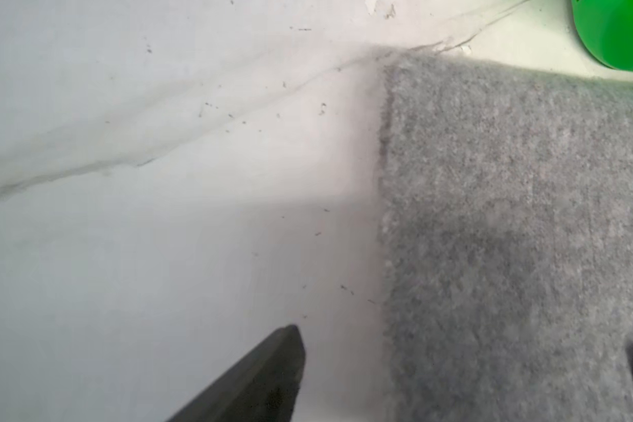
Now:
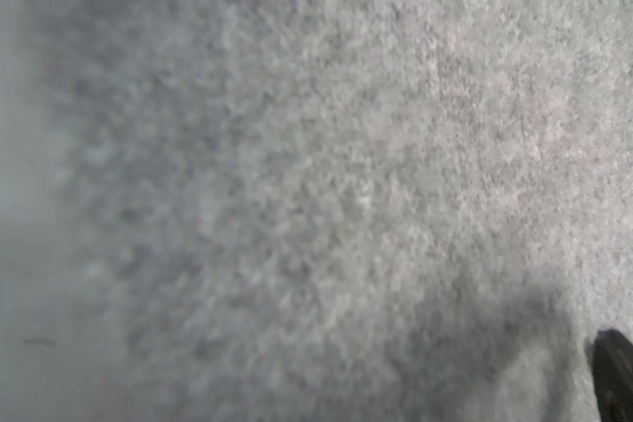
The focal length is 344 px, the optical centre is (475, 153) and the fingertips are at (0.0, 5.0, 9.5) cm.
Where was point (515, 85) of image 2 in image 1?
[585, 198]
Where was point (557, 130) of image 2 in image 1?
[619, 229]
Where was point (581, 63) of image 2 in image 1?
out of view
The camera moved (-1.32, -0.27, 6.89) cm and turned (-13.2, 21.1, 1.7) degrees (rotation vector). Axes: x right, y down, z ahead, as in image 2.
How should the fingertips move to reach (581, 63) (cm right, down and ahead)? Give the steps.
Same point in image 1: out of view, so can't triangulate
Estimated depth ~ 13.5 cm
Right of the camera ~ 4.1 cm
Down from the camera ~ -3.3 cm
From the fingertips = (right, down, depth) - fingertips = (4.1, -3.3, 13.5) - (0.0, 5.0, 9.5) = (4.1, -8.3, 4.0) cm
Between the fingers? no
